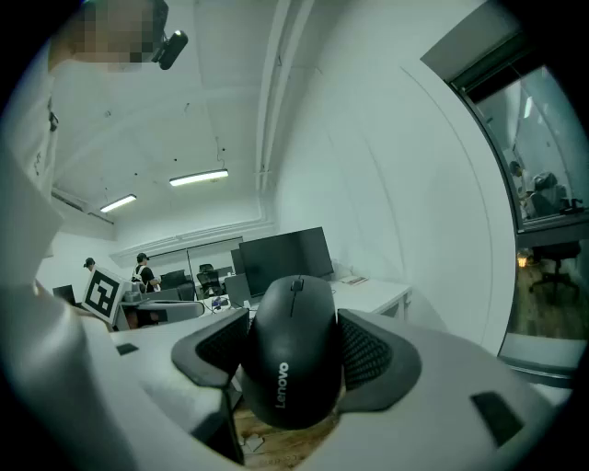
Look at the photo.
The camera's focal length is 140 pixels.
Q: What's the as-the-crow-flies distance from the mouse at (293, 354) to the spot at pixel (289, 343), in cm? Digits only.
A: 0.7
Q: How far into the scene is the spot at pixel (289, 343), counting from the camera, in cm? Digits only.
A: 7.6
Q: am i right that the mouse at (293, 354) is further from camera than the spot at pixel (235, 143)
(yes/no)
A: No.
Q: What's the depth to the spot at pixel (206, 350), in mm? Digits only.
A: 52
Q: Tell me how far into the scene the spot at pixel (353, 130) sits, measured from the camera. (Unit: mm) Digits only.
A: 788
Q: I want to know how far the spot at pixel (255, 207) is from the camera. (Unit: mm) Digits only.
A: 3461
